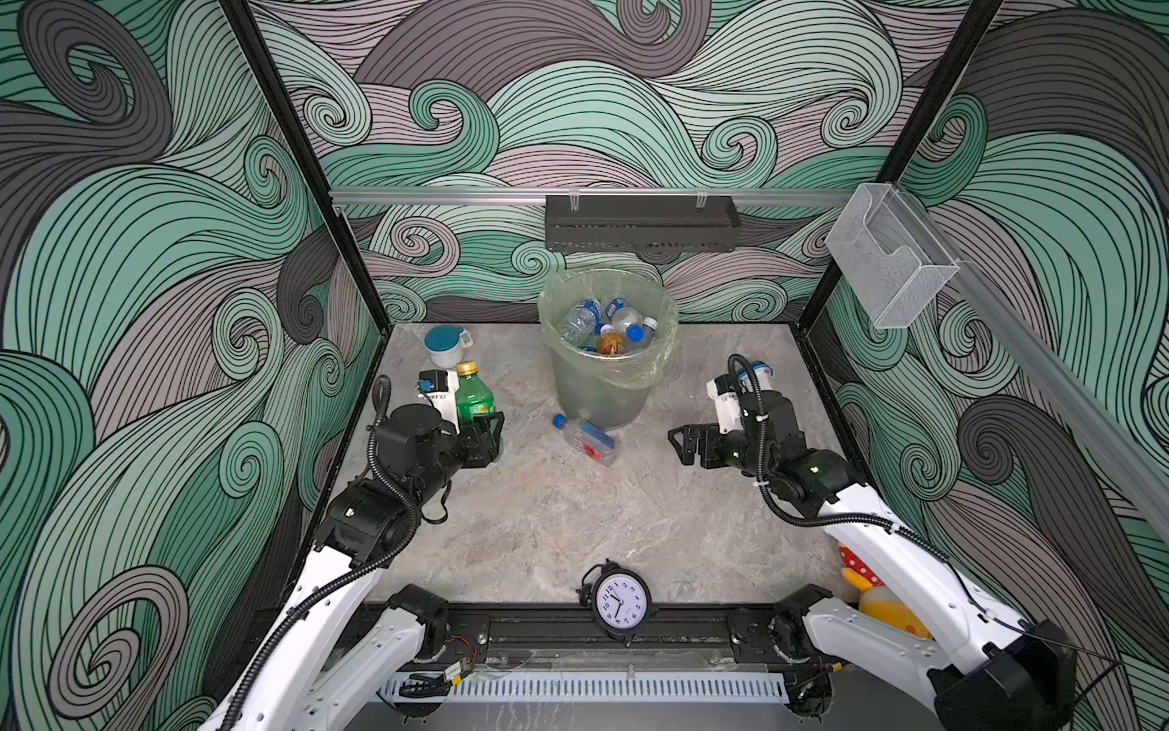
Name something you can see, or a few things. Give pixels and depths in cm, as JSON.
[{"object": "black alarm clock", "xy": [621, 602], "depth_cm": 76.3}, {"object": "white jar with teal lid", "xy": [445, 344], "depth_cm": 109.5}]
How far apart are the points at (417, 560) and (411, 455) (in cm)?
44.9
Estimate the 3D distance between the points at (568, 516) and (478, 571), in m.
0.196
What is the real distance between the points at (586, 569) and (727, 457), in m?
0.354
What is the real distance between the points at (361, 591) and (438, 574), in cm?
40.1
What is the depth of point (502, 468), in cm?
95.9
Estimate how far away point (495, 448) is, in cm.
63.7
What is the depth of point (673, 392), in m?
1.086
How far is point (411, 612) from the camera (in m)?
0.643
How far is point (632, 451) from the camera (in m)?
0.984
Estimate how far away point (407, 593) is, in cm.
67.3
